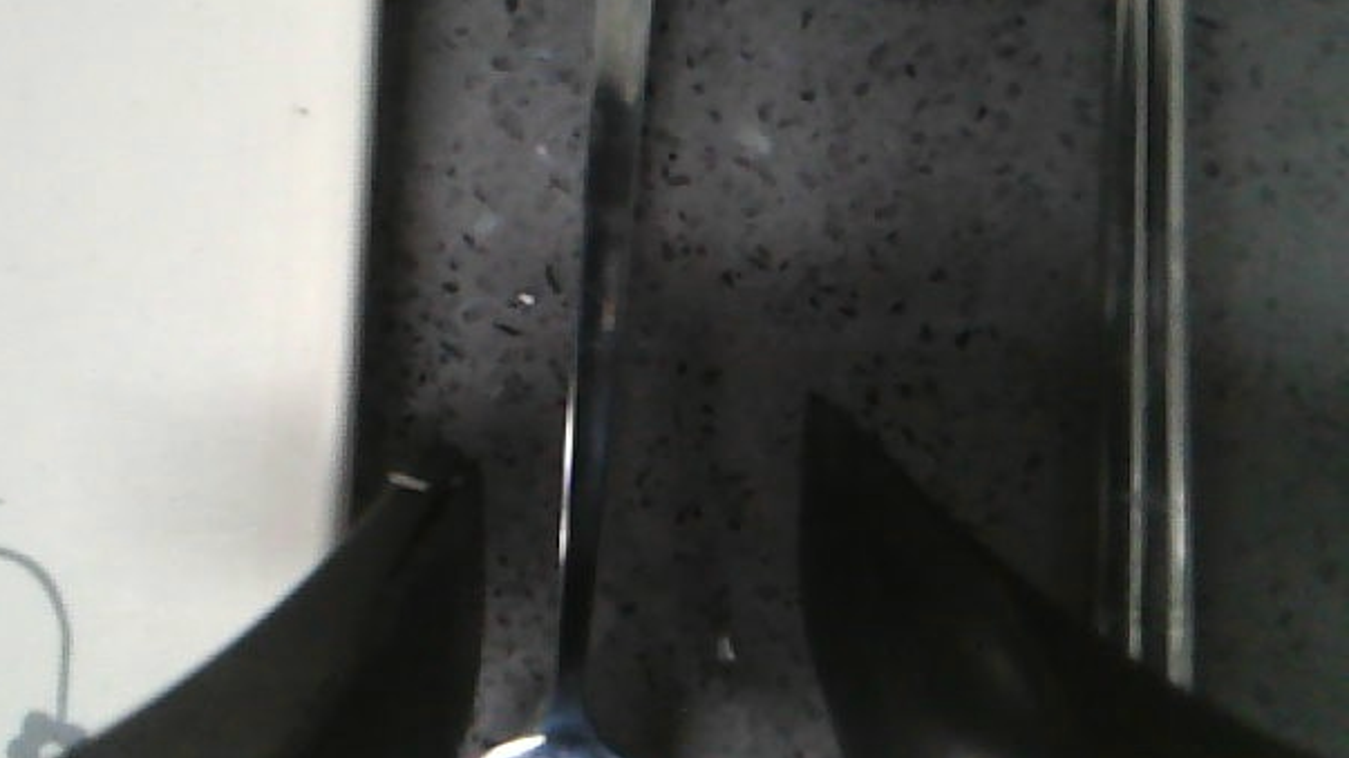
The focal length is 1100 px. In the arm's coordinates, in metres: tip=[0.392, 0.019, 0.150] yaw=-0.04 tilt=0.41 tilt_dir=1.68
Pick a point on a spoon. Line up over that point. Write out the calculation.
Spoon: pixel (560, 747)
Where the gripper would land: (668, 464)
Offset right in the picture: about -0.015 m
Offset up in the picture: about -0.038 m
Picture right, in the arm's axes = (cos(yaw), sin(yaw)) = (cos(-0.04), sin(-0.04)) = (0.999, -0.040)
Picture up, in the arm's axes = (-sin(yaw), cos(yaw)) = (0.040, 0.999)
Move = offset right * picture right + offset up * picture up = -0.015 * (0.999, -0.040) + (-0.038) * (0.040, 0.999) = (-0.017, -0.037) m
New position = tip + move = (0.392, 0.019) + (-0.017, -0.037) = (0.375, -0.018) m
Length of the move = sqrt((-0.017)^2 + (-0.037)^2) = 0.041 m
Lined up already (within 0.02 m)? 0.041 >= 0.02, so no
